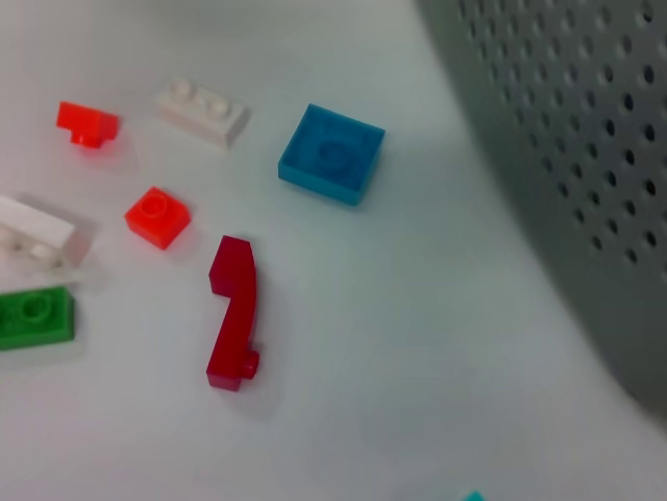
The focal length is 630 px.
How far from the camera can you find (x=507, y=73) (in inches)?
8.40

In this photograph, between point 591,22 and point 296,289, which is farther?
point 296,289

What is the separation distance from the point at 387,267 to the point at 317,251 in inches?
1.02

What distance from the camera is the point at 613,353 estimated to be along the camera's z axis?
0.204m

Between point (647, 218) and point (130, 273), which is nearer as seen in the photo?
point (647, 218)

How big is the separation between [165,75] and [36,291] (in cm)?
10.5

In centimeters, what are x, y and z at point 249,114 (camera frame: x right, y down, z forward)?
(-3.6, -5.6, 25.3)

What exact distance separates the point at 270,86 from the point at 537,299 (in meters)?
0.135

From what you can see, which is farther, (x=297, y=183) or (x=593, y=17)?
(x=297, y=183)

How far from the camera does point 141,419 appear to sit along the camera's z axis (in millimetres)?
196

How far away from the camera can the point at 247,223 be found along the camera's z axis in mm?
231

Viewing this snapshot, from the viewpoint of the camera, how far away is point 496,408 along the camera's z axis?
0.206m

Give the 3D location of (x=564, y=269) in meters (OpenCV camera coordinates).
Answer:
(0.076, 0.005, 0.215)

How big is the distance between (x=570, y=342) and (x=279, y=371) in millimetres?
100

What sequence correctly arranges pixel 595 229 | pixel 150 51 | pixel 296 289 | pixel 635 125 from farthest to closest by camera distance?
pixel 150 51, pixel 296 289, pixel 595 229, pixel 635 125

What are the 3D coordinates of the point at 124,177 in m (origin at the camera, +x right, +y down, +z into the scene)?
(-0.080, -0.028, 0.235)

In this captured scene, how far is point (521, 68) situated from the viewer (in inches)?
8.03

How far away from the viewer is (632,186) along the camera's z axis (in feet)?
0.561

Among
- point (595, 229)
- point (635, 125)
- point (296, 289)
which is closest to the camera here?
point (635, 125)

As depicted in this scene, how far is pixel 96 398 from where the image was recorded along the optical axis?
198mm

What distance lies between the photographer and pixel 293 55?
269mm

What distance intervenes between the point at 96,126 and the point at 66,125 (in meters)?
0.011

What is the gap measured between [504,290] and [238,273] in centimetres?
9.4
